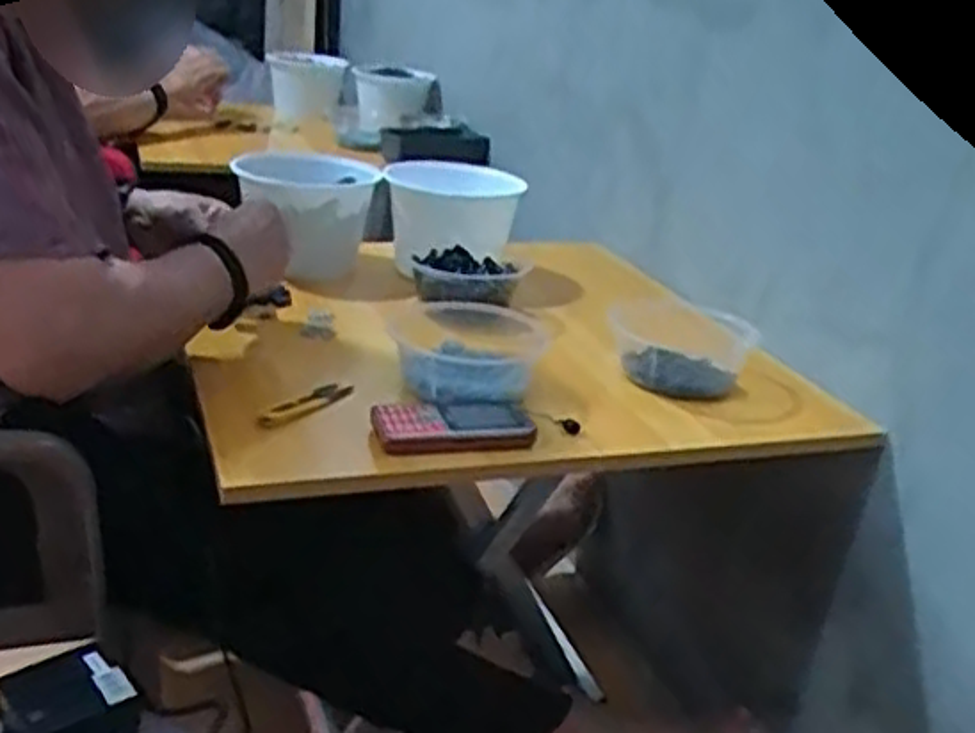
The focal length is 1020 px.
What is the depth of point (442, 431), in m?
0.806
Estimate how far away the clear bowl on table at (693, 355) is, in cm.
101.0
